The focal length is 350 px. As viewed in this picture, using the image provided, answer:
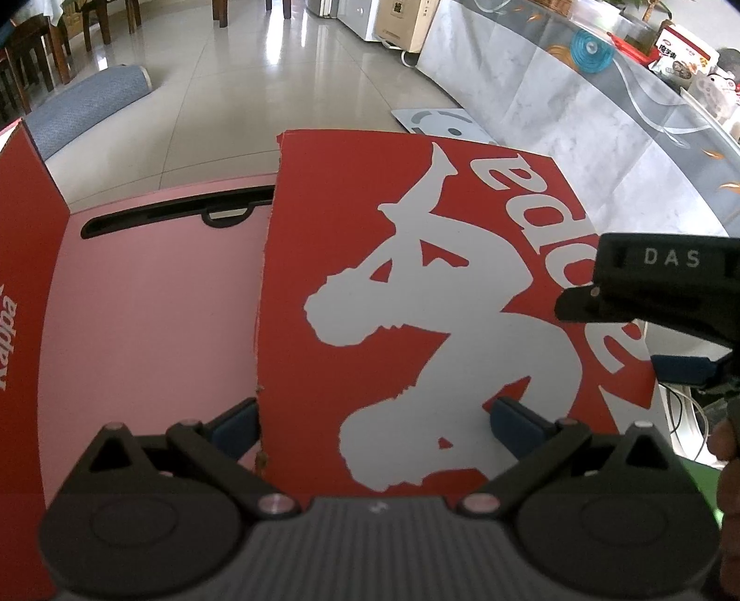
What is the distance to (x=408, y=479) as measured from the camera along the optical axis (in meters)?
0.126

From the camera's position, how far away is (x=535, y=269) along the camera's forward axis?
19.4 cm

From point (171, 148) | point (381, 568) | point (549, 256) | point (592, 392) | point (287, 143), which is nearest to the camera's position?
point (381, 568)

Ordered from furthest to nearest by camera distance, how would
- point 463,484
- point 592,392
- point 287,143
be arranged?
point 287,143 → point 592,392 → point 463,484

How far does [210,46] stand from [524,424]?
5.631 feet

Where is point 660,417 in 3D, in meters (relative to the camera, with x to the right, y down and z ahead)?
(0.178, 0.070, 0.148)

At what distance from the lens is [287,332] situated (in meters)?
0.154

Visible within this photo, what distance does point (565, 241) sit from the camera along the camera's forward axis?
0.693 ft

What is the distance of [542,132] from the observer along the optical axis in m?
0.657

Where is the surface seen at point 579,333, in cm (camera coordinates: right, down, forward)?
(12.0, 1.8, 17.3)

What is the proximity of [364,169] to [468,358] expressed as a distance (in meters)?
0.140

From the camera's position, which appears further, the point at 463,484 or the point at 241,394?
the point at 241,394

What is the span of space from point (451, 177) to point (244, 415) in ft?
0.652

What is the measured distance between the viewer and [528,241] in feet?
0.675

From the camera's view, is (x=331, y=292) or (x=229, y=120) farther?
(x=229, y=120)

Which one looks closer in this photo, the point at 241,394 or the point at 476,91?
the point at 241,394

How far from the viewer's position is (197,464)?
6.9 cm

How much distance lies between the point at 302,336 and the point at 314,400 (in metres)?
0.030

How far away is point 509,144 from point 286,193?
772 millimetres

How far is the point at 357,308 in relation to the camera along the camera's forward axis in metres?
0.165

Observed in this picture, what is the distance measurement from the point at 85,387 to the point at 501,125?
37.63 inches

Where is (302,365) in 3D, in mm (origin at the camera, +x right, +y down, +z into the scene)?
(-29, 28, 146)

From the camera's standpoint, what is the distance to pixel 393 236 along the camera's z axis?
0.192 metres
